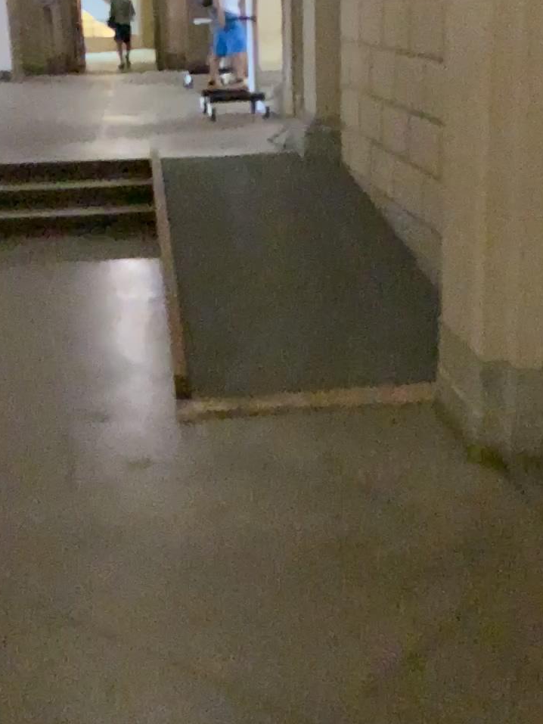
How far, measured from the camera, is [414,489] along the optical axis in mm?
3681

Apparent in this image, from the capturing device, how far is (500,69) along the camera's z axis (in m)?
3.60

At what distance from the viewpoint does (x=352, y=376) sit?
15.5ft

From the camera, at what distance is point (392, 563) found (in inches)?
127

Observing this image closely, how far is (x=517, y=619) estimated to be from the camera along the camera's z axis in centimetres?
291

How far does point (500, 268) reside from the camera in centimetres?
374

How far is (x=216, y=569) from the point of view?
3.20 meters

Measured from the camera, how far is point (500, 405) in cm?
388

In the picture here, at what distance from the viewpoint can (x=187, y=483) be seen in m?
3.77
